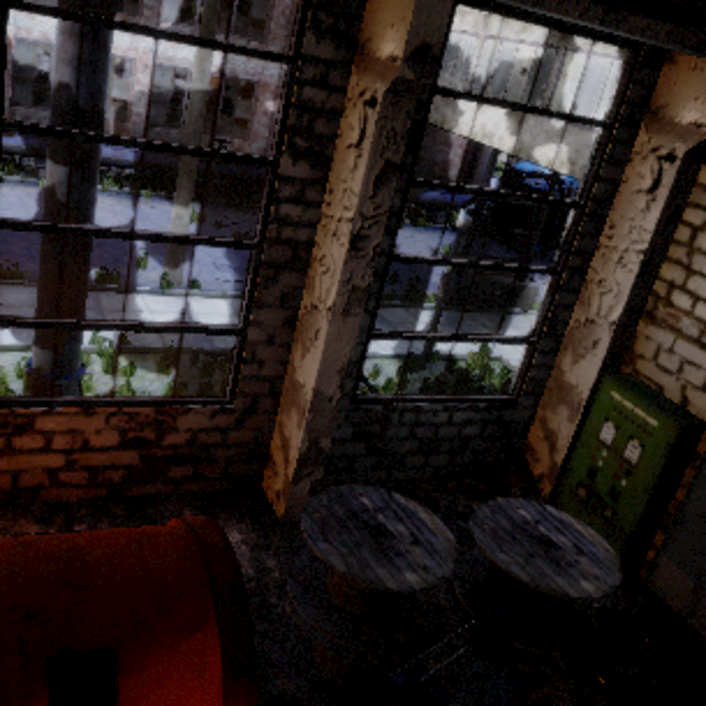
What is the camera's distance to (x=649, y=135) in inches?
385

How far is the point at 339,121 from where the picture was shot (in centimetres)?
808

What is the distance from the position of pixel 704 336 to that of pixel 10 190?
767 inches

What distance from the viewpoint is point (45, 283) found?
338 inches

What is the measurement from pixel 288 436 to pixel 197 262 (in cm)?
1127

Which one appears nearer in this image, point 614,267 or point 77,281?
point 77,281

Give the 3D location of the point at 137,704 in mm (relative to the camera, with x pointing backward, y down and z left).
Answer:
(-4665, 2208, 1367)

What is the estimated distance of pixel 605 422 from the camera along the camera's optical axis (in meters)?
10.2

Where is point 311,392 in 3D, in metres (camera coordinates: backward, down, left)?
(-8.63, 0.45, 0.51)

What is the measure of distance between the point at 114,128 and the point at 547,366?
780 inches

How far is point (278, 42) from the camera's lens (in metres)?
26.2

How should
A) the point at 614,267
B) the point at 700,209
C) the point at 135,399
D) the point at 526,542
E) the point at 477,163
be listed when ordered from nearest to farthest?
the point at 526,542, the point at 135,399, the point at 700,209, the point at 614,267, the point at 477,163

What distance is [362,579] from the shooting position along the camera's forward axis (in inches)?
263

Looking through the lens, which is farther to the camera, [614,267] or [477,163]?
[477,163]

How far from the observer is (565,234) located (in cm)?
1041

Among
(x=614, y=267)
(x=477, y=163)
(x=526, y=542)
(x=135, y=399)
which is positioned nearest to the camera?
(x=526, y=542)

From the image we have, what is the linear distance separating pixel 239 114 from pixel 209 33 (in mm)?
15749

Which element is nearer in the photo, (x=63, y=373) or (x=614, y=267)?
(x=63, y=373)

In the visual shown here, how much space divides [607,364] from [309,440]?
4.47 metres

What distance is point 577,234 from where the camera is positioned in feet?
33.9

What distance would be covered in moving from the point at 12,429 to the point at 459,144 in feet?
87.7

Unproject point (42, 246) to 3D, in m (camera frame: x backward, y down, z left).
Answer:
(-8.47, -1.26, 3.66)

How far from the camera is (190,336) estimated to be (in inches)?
594
